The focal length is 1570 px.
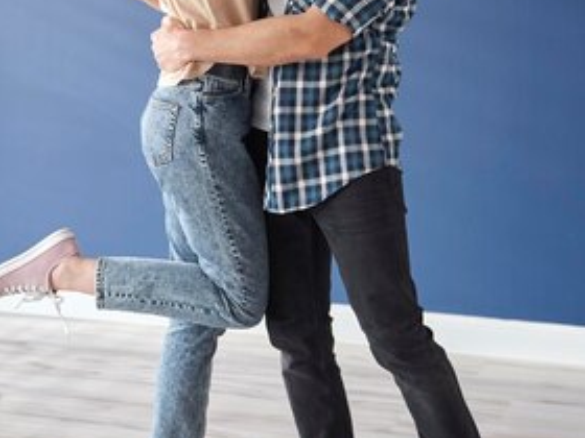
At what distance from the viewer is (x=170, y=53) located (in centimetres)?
263

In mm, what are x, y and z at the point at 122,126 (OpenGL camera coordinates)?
(-484, 264, -4446)

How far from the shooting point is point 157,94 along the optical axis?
2.72 metres

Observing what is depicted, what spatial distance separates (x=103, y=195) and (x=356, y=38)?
2.02 m

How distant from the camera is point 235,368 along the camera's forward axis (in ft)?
13.4

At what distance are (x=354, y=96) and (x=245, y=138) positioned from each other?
229 millimetres

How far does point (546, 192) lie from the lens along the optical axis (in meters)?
4.15

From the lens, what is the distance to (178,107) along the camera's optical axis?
8.70 ft

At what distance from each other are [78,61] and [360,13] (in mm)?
2064

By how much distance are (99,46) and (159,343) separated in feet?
2.82

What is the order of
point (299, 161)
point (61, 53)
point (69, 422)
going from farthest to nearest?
point (61, 53) → point (69, 422) → point (299, 161)

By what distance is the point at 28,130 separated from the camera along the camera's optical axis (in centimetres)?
452

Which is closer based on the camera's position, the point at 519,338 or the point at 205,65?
the point at 205,65

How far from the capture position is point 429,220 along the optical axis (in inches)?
167

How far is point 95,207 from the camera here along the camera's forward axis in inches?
177

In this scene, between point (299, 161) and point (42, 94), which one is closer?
point (299, 161)

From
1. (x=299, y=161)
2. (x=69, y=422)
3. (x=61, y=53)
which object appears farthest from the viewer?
(x=61, y=53)

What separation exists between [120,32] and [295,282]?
5.96 feet

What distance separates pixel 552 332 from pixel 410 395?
1607 millimetres

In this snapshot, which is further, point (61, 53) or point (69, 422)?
point (61, 53)

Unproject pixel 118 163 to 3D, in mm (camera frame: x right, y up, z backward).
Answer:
(-498, 157, -4466)

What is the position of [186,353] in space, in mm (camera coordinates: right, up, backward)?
(-191, -243, -2845)

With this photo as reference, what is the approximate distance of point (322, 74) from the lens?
8.47 feet
